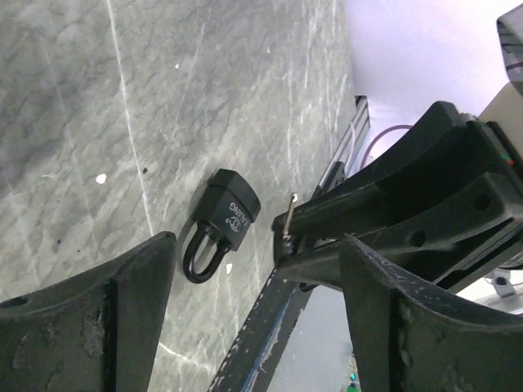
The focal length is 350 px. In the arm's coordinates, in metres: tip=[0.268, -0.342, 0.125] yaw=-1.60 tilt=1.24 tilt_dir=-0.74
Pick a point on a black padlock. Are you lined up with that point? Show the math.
Black padlock: at (226, 214)
Where the gripper would land, going straight down: (88, 217)
Offset right in the image ≈ 0.100 m
Offset up in the image ≈ -0.007 m
Image right, in the arm's axes = (cos(yaw), sin(yaw)) = (cos(-1.60), sin(-1.60)) = (-0.029, -1.000)
Image up, in the arm's axes = (-sin(yaw), cos(yaw)) = (1.000, -0.029)
Move = offset right × image right + offset up × image up = 0.100 × (-0.029, -1.000) + (-0.007) × (1.000, -0.029) = (-0.010, -0.100) m
Goal = tip + move = (0.268, -0.342) + (-0.010, -0.100) = (0.258, -0.442) m
Distance to move = √((-0.010)² + (-0.100)²) = 0.100 m
Lined up (within 0.02 m)? 0.100 ≥ 0.02, so no
